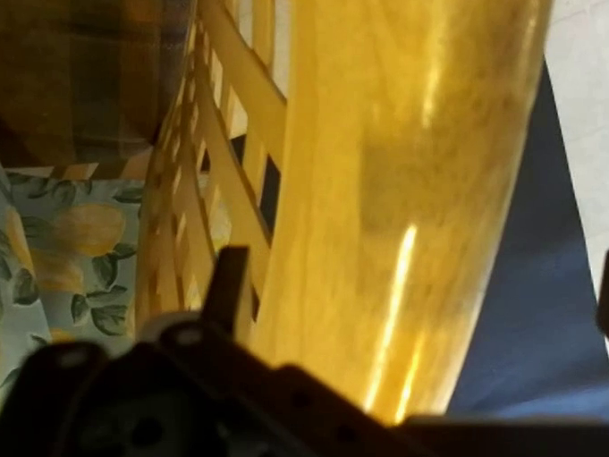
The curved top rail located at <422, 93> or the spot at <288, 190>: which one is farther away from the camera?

the spot at <288, 190>

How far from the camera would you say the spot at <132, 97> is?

65.1 centimetres

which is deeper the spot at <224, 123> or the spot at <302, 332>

the spot at <224, 123>

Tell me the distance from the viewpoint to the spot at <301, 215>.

21.1 centimetres

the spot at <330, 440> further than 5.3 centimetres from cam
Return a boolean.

true

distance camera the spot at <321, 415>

9.0 centimetres

